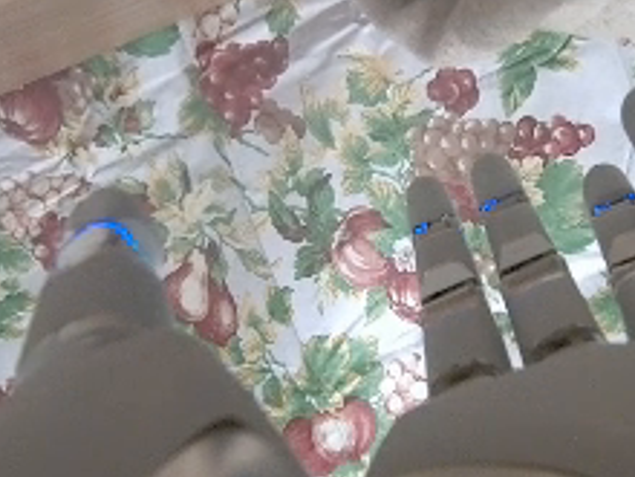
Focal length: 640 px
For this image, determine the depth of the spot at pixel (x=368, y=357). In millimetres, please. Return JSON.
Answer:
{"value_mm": 590}
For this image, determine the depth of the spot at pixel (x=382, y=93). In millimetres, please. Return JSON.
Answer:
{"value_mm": 557}
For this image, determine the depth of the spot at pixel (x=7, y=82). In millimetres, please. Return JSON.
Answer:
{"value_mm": 613}
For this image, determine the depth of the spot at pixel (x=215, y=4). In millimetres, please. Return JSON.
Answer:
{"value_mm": 579}
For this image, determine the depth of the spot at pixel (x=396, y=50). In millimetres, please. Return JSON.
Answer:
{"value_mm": 550}
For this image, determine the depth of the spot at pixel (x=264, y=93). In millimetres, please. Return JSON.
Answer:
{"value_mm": 585}
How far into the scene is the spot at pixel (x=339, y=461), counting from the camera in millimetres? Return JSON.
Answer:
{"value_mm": 604}
